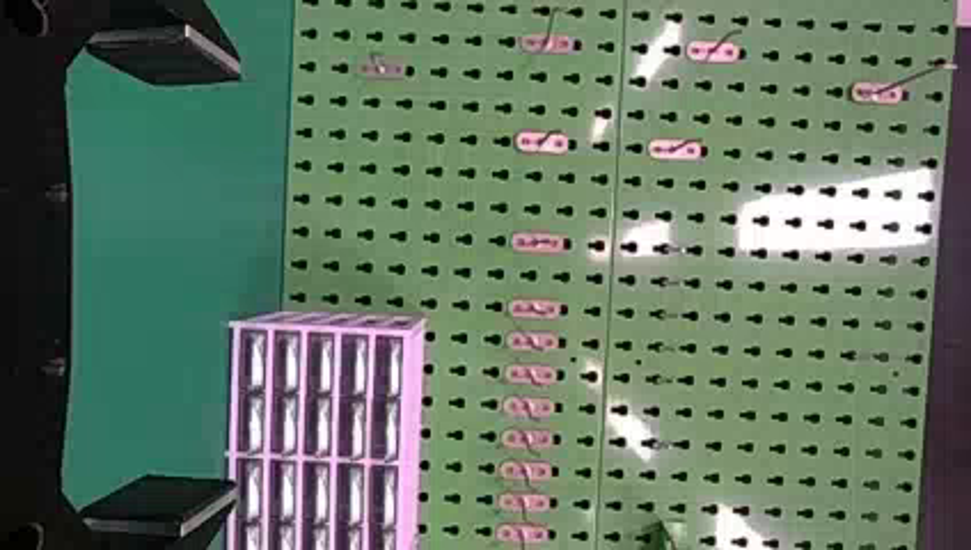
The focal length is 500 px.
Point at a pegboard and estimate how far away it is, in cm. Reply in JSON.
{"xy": [736, 280], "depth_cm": 74.6}
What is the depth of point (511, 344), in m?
0.75
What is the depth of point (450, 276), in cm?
74.7
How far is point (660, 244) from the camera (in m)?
0.76
